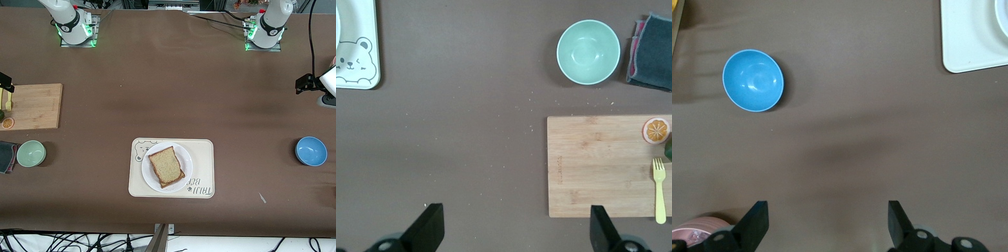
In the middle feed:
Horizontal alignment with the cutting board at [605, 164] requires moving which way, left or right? right
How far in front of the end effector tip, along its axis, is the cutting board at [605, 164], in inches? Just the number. 14.9
